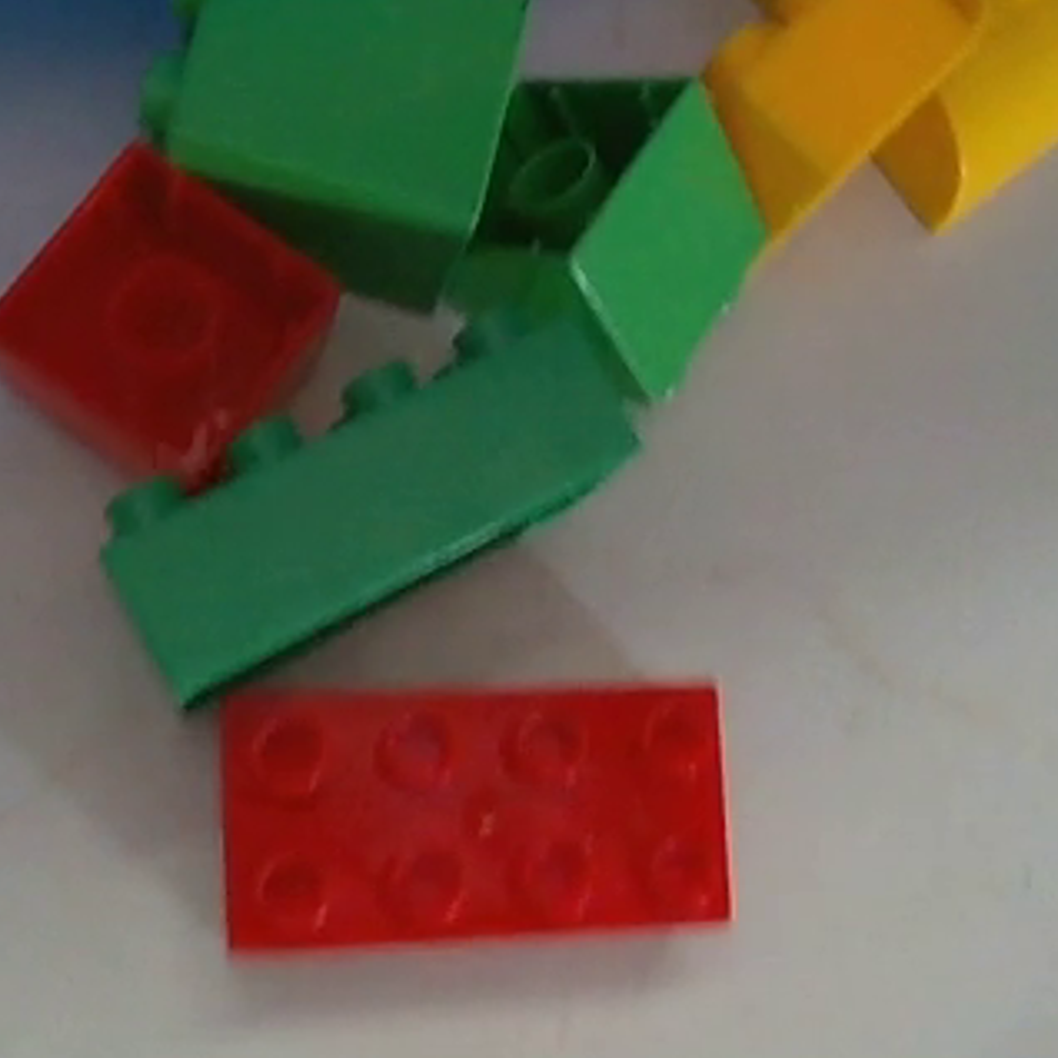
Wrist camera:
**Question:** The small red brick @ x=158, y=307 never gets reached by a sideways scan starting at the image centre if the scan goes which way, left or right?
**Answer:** right

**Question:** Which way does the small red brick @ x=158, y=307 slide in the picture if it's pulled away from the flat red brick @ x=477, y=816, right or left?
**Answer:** left

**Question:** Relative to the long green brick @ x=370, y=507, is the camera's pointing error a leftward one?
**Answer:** no

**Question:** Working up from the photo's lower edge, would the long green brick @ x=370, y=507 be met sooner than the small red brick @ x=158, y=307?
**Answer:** yes

